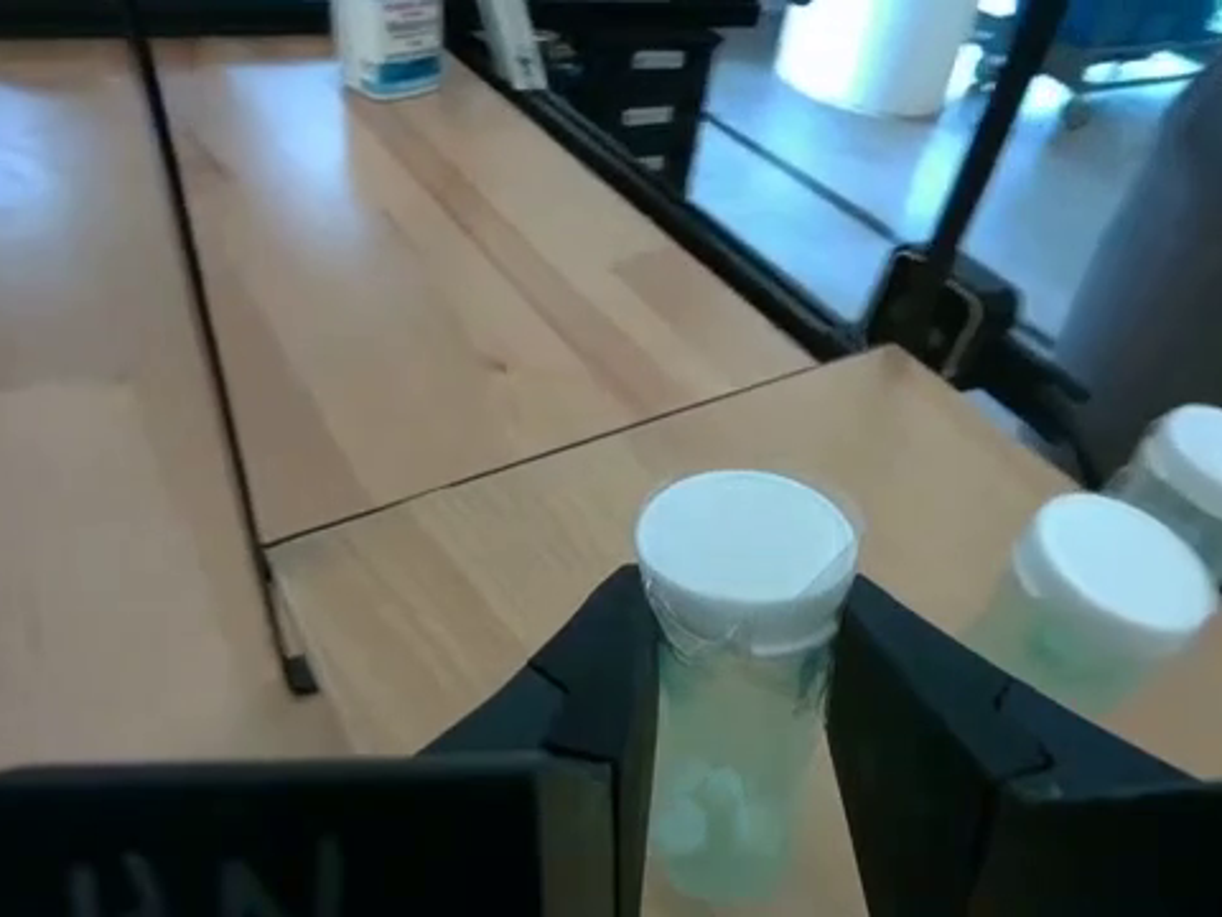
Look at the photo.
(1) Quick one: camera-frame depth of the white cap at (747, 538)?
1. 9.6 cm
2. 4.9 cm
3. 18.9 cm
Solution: 1
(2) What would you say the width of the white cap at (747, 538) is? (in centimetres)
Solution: 2.5 cm
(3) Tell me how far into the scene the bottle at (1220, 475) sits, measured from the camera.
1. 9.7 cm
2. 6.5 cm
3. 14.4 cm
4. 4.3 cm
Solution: 3
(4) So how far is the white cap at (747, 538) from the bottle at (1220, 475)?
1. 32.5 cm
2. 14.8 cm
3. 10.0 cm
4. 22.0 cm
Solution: 3
